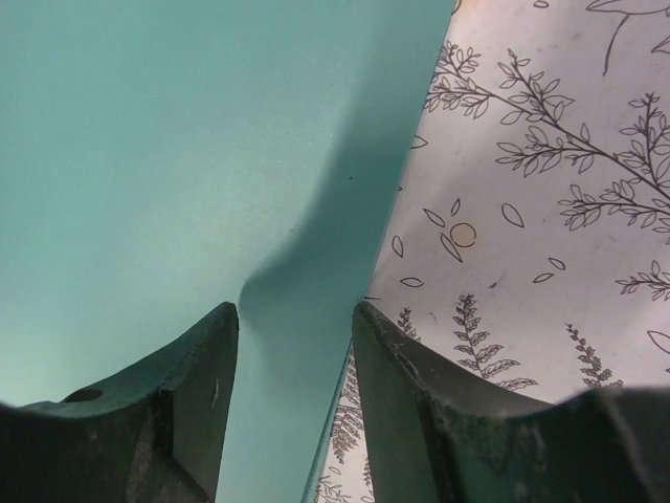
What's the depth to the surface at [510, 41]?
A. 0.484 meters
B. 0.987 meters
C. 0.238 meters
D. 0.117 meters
D

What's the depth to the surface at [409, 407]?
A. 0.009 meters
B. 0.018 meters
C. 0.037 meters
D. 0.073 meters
D

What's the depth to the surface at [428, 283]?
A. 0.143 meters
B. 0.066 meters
A

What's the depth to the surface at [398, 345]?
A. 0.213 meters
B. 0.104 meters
B

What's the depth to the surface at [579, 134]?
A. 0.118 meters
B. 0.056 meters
A

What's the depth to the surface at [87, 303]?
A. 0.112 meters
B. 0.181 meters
B

